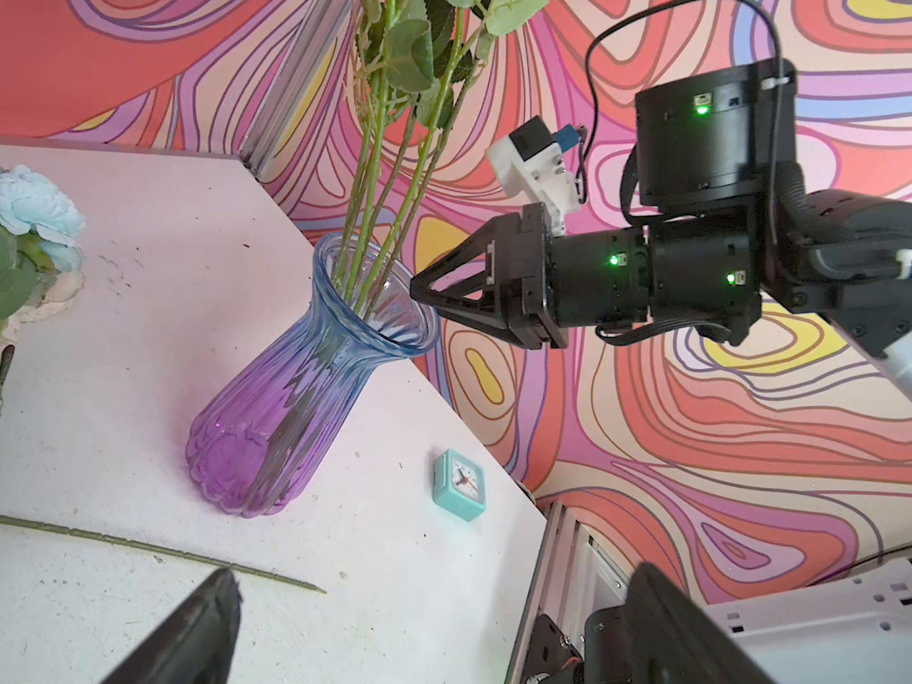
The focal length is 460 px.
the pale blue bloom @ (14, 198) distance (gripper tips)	37 cm
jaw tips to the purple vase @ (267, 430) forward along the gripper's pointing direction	21 cm
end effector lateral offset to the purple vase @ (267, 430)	left by 12 cm
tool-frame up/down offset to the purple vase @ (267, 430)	down by 12 cm
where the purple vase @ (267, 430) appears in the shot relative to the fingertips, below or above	above
